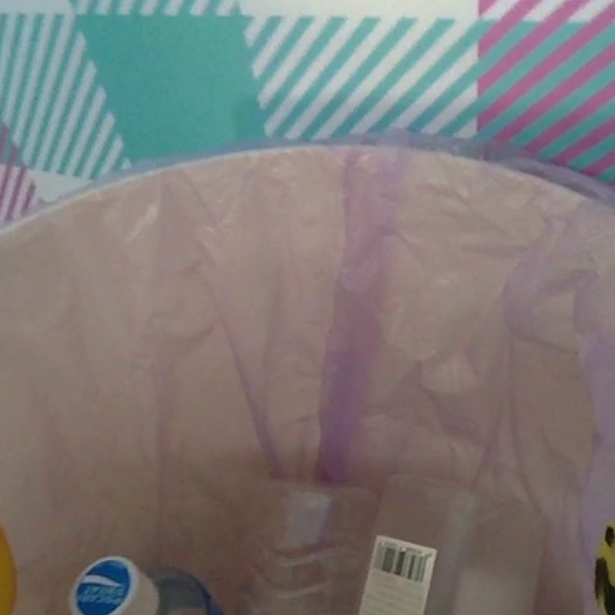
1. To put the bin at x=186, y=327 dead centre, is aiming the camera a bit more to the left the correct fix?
yes
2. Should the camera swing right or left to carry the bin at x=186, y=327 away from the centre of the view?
right
